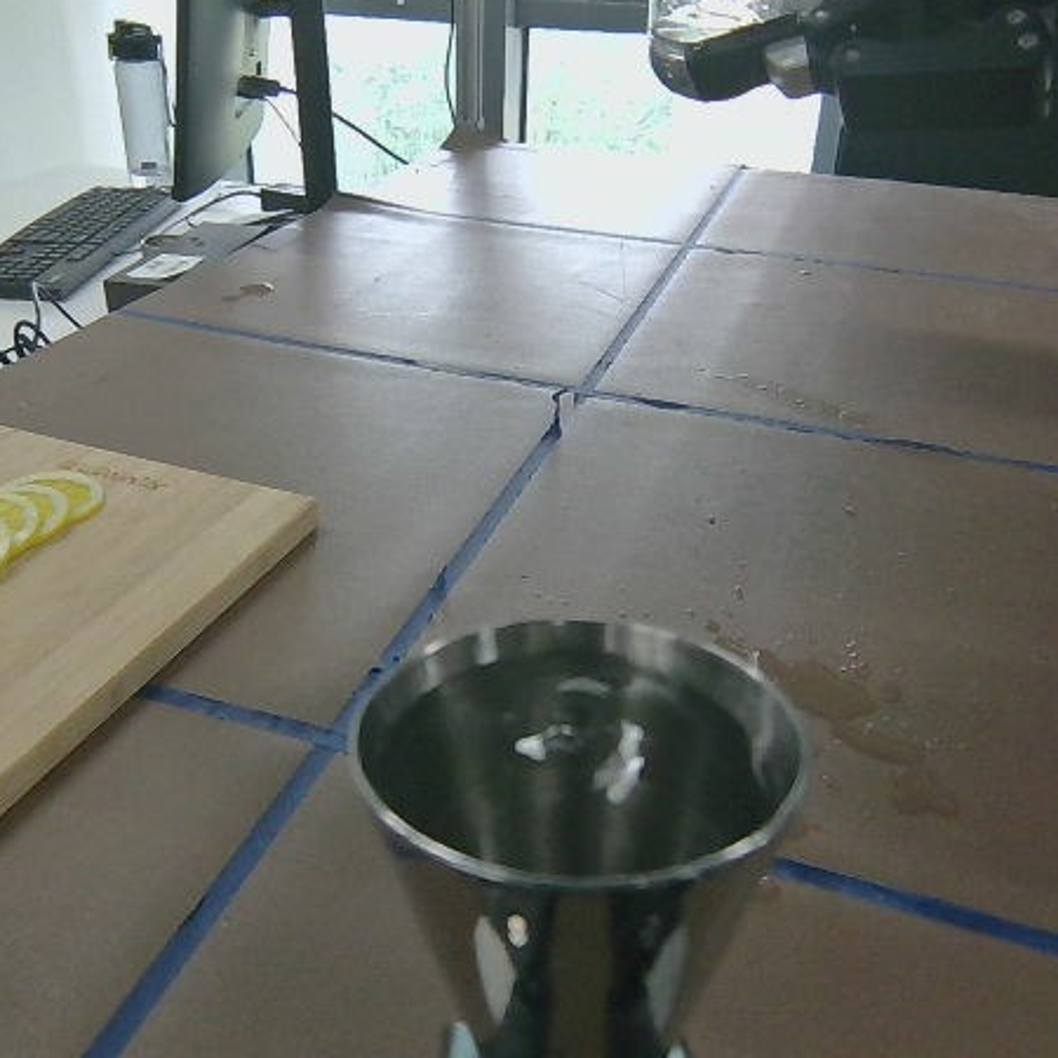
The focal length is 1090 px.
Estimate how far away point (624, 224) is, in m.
1.183
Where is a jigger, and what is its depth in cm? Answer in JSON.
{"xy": [581, 788], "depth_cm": 15.6}
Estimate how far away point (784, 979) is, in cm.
36.3
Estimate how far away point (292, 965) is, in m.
0.362
